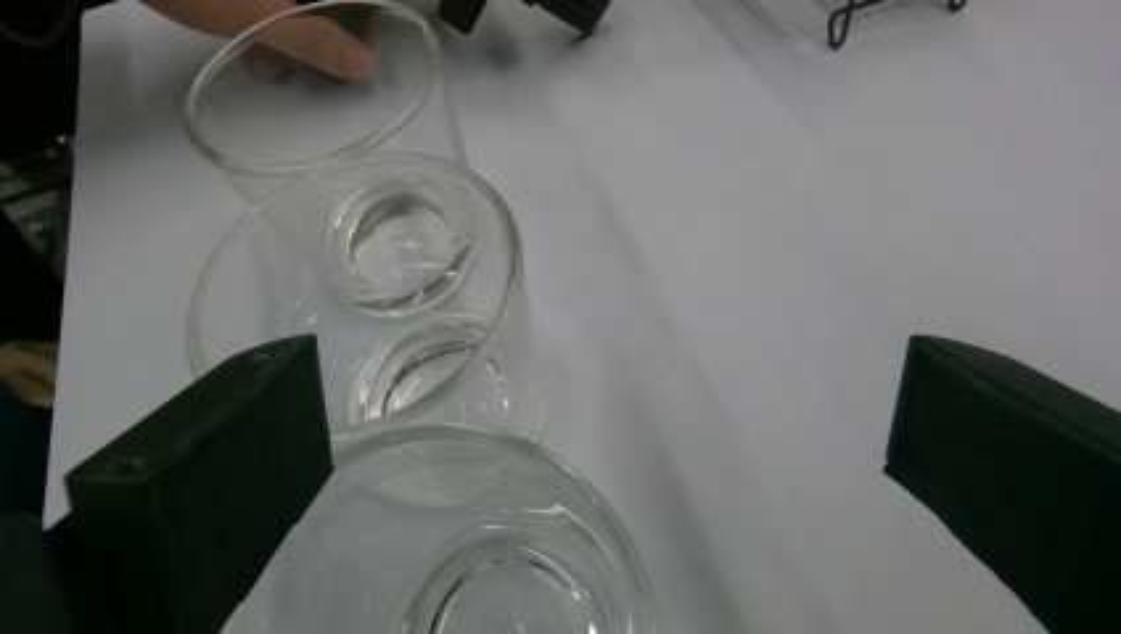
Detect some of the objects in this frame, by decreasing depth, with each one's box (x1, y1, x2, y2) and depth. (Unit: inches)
clear glass cup: [188, 153, 545, 446]; 8.7 in
clear glass cup: [225, 425, 656, 634]; 6.9 in

